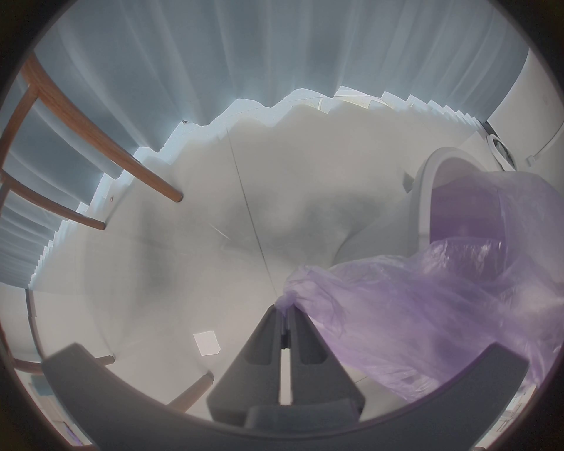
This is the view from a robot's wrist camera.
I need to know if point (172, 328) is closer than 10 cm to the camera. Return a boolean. False
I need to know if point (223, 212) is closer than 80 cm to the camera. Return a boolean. True
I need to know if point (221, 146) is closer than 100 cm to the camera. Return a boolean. True
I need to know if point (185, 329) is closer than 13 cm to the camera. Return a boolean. False
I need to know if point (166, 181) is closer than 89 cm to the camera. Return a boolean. True
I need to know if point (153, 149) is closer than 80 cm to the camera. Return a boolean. True
